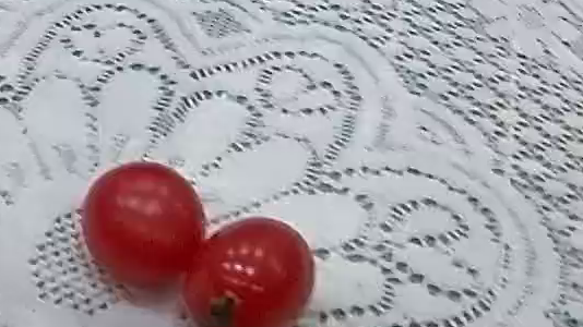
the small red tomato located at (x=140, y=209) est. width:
1.2 inches
